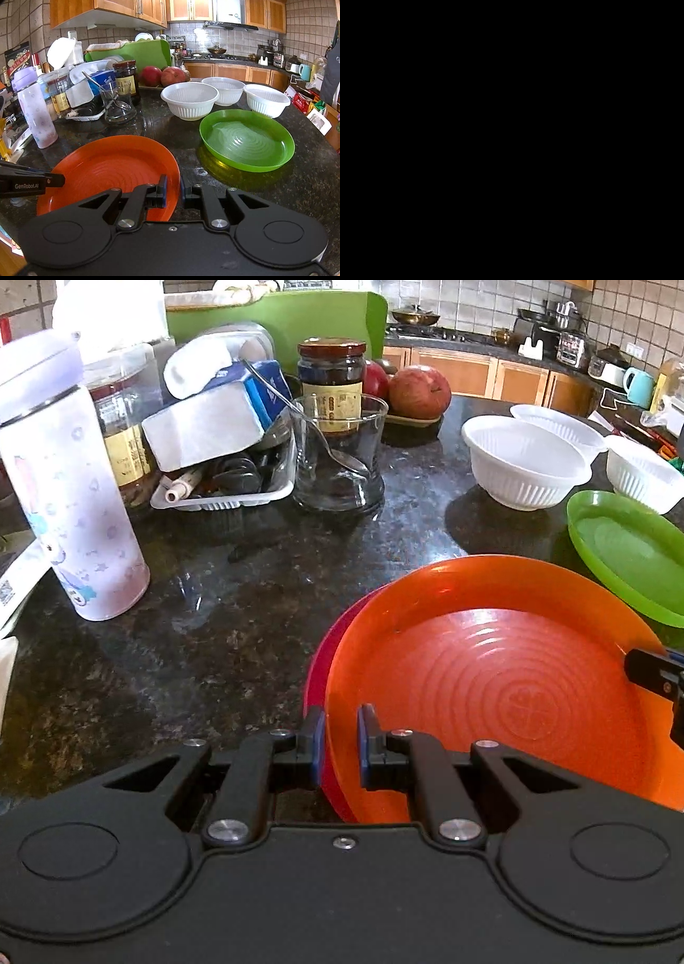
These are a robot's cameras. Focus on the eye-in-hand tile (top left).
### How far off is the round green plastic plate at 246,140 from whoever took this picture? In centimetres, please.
28.1 cm from the camera.

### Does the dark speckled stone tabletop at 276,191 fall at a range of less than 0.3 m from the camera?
Yes

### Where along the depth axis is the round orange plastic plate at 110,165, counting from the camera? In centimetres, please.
Roughly 18.7 cm from the viewpoint.

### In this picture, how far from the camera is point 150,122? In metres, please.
Close to 0.355 m.

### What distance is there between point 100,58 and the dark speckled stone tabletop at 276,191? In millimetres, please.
Approximately 793 mm.

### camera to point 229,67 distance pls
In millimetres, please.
The depth is 2276 mm.

